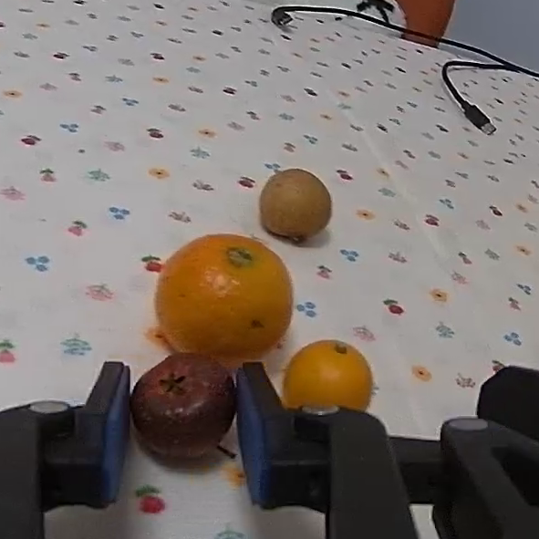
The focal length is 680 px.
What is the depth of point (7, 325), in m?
0.185
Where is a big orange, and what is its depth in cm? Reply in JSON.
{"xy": [222, 295], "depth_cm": 17.7}
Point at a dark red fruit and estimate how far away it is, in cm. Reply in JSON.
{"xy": [182, 404], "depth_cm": 14.3}
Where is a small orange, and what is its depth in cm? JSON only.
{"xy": [327, 373], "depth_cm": 17.5}
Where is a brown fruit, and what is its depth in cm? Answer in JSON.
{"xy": [294, 204], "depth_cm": 24.6}
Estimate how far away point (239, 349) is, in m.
0.180
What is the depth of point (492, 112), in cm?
45.6
